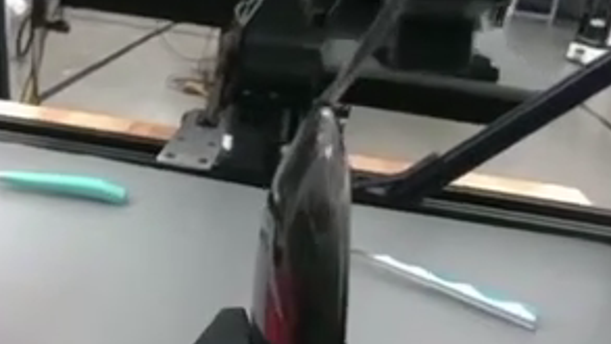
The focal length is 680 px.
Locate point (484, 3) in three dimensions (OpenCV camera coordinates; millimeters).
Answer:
(59, -56, 244)

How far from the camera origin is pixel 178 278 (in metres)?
0.451

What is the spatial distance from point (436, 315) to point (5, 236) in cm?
30.9

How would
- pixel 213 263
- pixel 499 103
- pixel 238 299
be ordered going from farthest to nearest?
1. pixel 499 103
2. pixel 213 263
3. pixel 238 299

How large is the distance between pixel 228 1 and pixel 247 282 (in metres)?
0.596

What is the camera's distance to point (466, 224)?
0.625 meters

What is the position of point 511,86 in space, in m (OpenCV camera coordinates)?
(0.274, -0.114, 0.982)

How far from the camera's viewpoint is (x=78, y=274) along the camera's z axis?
1.425 feet

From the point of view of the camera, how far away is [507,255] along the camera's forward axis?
22.79 inches

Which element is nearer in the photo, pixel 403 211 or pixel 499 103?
pixel 403 211

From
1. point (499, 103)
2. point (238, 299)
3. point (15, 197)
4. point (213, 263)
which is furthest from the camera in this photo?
point (499, 103)

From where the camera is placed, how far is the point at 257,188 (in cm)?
62.1

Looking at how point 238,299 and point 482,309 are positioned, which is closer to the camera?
point 238,299

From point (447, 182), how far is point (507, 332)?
0.643 feet

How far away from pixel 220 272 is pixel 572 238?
34.0 centimetres

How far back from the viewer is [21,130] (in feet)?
2.174

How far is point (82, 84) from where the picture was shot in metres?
3.768

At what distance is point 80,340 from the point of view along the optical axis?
366mm

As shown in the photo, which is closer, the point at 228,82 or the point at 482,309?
the point at 482,309

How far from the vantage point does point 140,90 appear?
3.843 meters

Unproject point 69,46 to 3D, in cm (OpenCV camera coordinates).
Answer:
(-150.1, -79.6, 417.7)

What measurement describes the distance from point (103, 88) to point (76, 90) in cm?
18.5

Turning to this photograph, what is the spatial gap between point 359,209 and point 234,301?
207 mm
